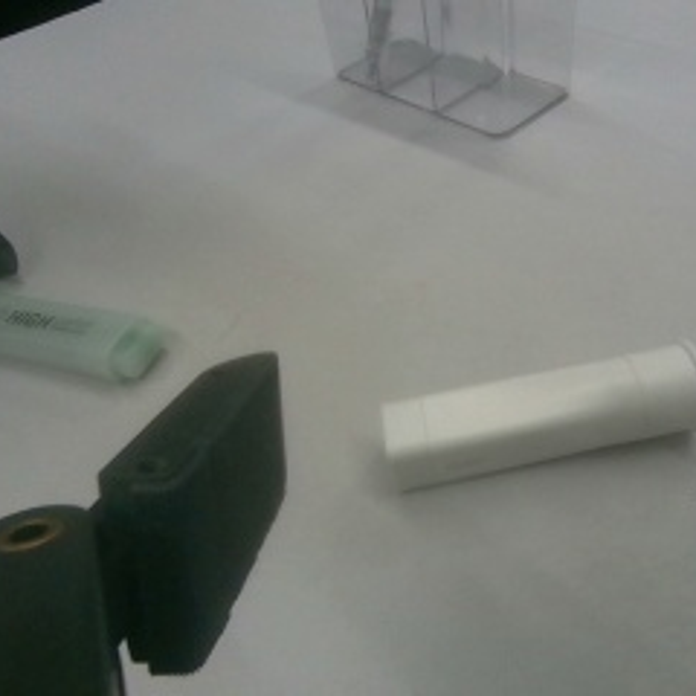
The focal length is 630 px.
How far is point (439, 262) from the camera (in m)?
0.246
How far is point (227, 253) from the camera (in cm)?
26.2
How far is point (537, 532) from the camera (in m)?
0.169
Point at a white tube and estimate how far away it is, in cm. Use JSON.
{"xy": [482, 427], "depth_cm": 16.8}
